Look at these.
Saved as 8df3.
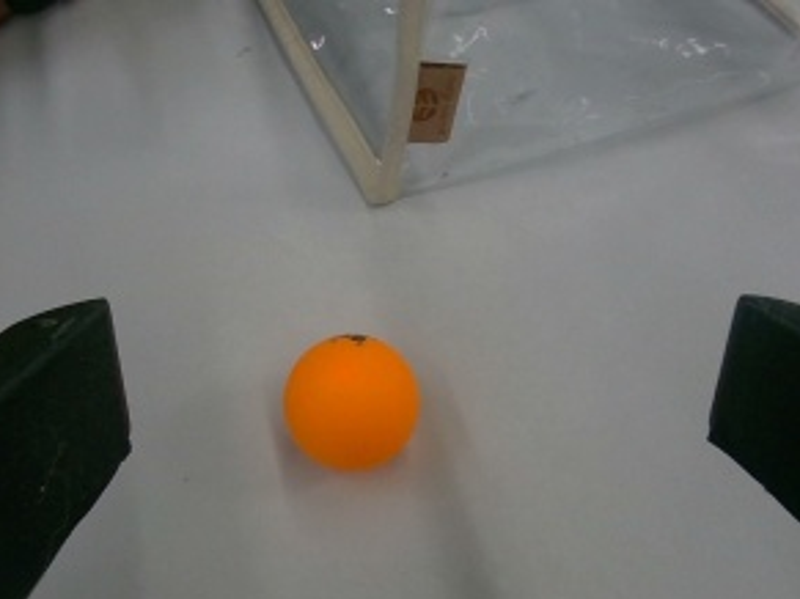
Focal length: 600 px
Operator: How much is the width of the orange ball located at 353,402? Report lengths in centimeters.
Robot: 3.9
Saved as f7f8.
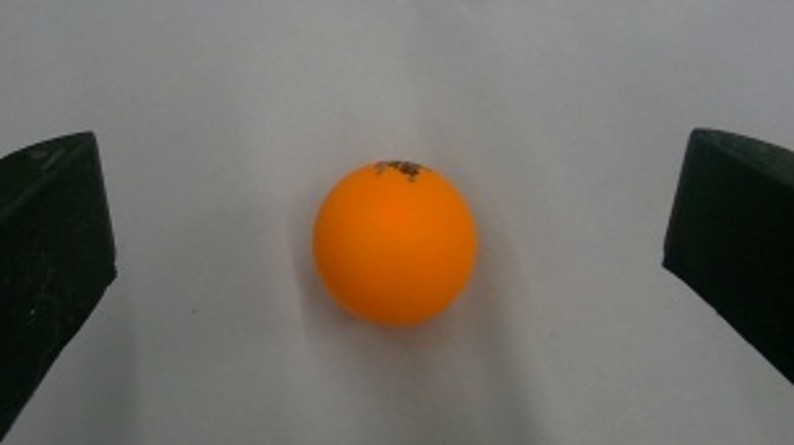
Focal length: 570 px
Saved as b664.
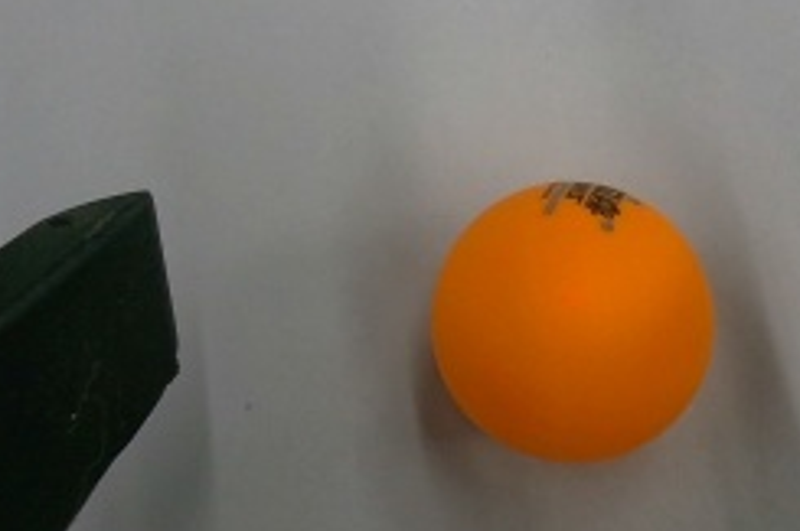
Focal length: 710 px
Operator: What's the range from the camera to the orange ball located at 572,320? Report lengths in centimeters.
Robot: 9.0
